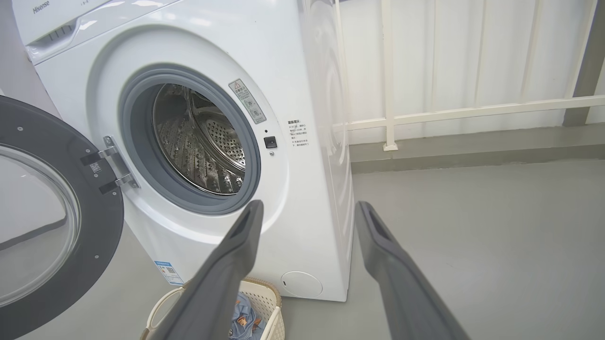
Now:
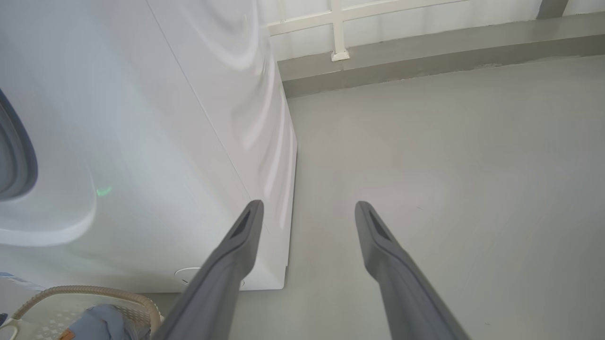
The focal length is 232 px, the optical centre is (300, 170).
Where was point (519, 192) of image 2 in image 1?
[529, 263]
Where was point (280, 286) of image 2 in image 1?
[344, 300]
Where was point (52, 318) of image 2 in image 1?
hidden
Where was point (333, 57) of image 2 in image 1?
[385, 148]
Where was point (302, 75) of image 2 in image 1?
[360, 159]
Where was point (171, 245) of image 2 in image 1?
[294, 253]
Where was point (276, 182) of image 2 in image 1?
[346, 231]
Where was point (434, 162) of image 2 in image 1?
[463, 235]
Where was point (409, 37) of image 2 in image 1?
[448, 135]
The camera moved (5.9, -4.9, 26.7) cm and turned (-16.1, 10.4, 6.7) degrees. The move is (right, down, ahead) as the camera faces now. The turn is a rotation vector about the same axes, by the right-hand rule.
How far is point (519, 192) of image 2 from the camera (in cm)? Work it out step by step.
Match in image 1: (529, 263)
Lens distortion: too large to triangulate
Estimated depth ≈ 44.8 cm
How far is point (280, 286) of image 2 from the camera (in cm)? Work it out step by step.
Match in image 1: (344, 300)
Lens distortion: small
Without the rotation = (344, 300) rotated by (16.1, -10.4, -6.7) degrees = (308, 220)
Shift in y = 220 - 286 = -66 px
Pixels from centre = 220 - 170 = 50 px
Depth = (focal length · move down - pixels from centre · move ahead) / shift = (232 · (-4.9) - 50 · 26.7) / (-66) = (-1136.8 - 1335) / (-66) = -2471.8 / (-66) = 37.5 cm
